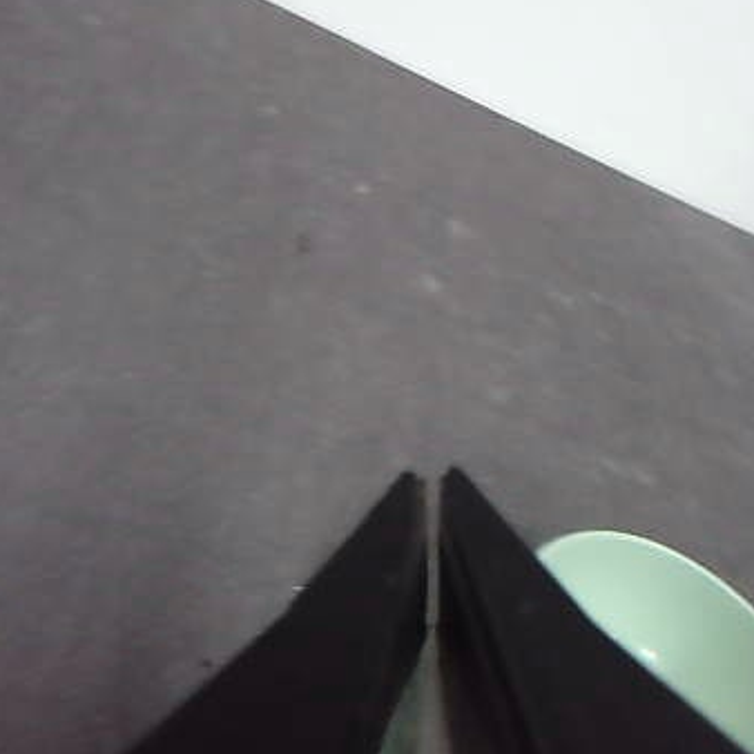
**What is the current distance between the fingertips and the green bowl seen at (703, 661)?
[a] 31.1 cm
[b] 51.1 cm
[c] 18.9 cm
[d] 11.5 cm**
[a] 31.1 cm

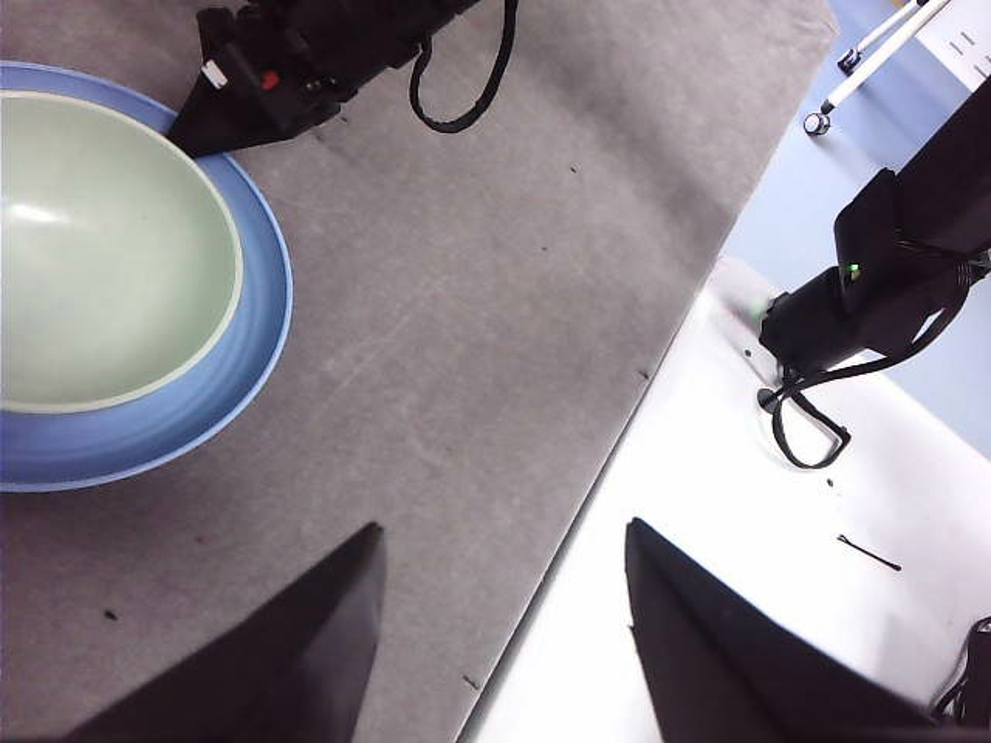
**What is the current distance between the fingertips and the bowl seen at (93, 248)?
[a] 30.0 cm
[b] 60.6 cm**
[a] 30.0 cm

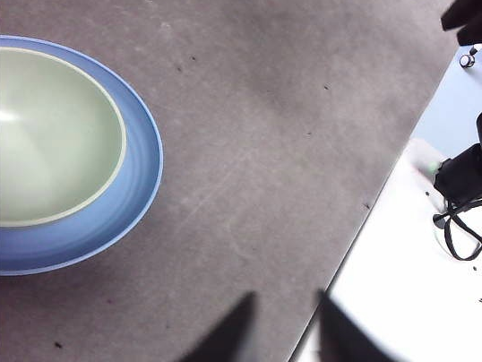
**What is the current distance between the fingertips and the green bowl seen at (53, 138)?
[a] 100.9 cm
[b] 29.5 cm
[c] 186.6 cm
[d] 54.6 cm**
[b] 29.5 cm

